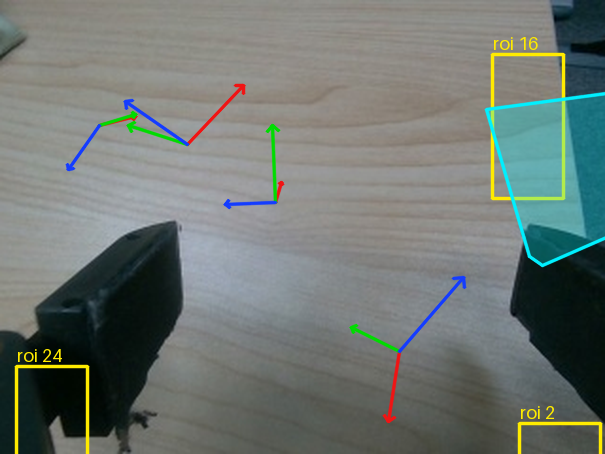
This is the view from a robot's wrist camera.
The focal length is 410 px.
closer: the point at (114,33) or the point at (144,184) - the point at (144,184)
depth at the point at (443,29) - 0.199 meters
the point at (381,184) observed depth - 0.150 meters
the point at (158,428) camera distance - 0.111 meters
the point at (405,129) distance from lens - 0.164 meters
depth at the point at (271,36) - 0.208 meters
